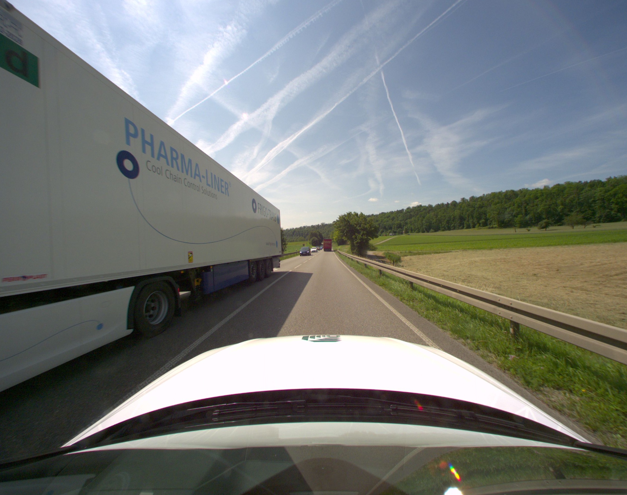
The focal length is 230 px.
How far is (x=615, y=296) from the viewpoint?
16729 millimetres

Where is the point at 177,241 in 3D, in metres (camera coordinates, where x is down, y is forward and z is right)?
(-0.09, 4.86, -2.91)

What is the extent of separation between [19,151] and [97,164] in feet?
2.58

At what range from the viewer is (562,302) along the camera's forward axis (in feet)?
48.6

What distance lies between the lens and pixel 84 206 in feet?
10.2

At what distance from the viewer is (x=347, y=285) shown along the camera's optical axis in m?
9.24

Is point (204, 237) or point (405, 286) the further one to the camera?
point (405, 286)

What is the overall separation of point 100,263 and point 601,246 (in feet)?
332

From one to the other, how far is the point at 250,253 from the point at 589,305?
815 inches

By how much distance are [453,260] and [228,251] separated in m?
53.4

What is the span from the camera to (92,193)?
3.13 m

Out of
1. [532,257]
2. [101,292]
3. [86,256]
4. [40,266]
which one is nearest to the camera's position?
[40,266]

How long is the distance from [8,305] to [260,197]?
30.3 feet

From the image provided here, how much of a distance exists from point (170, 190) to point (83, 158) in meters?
1.58

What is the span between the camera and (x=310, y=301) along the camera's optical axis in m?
6.61

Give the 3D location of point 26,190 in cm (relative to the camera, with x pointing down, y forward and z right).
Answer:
(-59, 250, -312)

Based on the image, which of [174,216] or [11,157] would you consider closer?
[11,157]

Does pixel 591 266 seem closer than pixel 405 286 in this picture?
No

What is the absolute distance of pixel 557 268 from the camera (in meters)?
28.7

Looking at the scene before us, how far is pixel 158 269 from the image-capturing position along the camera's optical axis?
14.2 ft

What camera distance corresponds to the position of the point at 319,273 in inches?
527

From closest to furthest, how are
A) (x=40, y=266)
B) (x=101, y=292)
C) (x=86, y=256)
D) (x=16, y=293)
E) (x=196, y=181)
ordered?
(x=16, y=293)
(x=40, y=266)
(x=86, y=256)
(x=101, y=292)
(x=196, y=181)

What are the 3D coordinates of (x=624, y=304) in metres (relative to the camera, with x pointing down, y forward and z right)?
(3.59, 14.66, 19.15)
